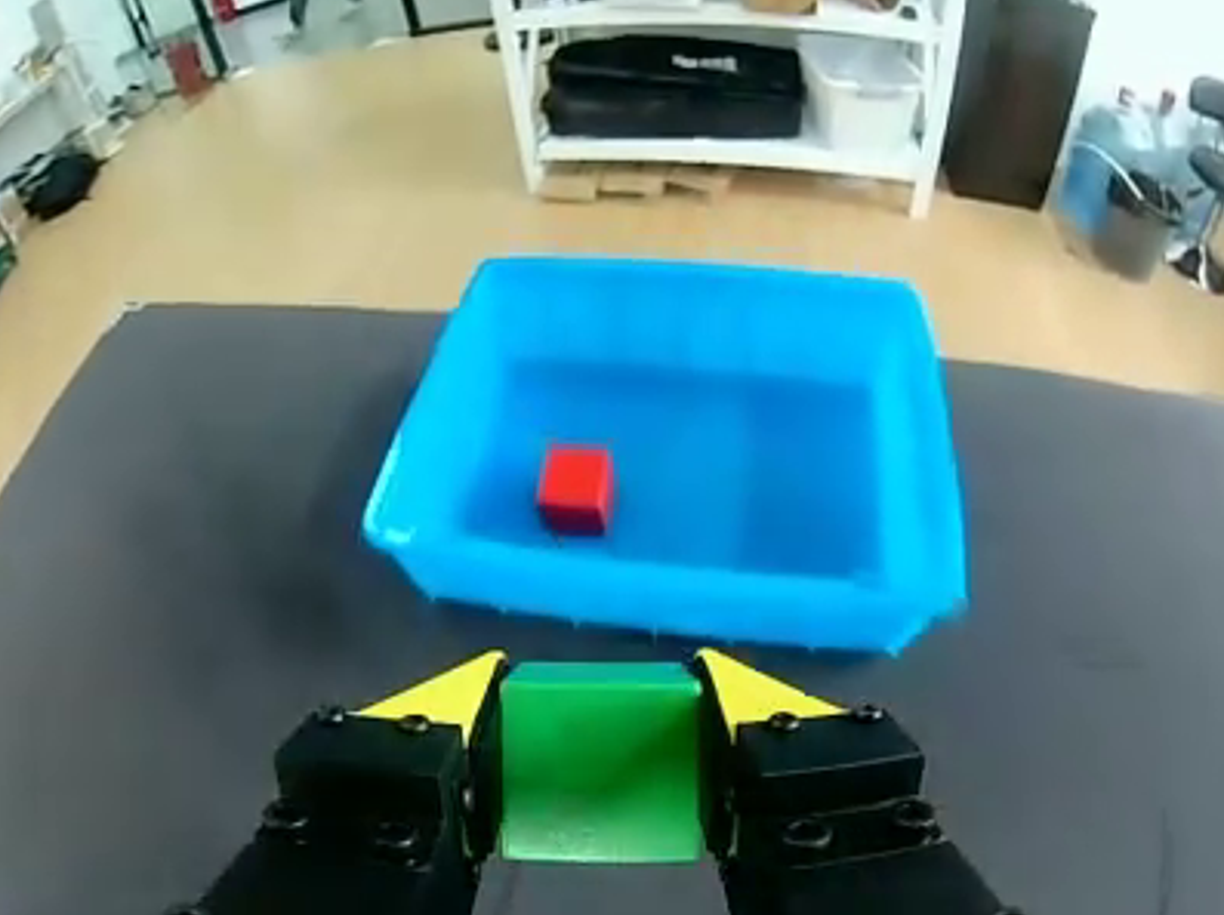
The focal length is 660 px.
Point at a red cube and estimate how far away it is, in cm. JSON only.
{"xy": [578, 482], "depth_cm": 29.1}
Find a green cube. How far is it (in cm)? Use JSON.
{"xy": [599, 740], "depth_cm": 9.3}
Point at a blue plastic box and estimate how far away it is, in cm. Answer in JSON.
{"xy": [763, 405], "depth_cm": 34.6}
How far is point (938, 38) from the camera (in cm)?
122.7
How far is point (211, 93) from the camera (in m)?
3.033
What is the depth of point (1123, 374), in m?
1.234
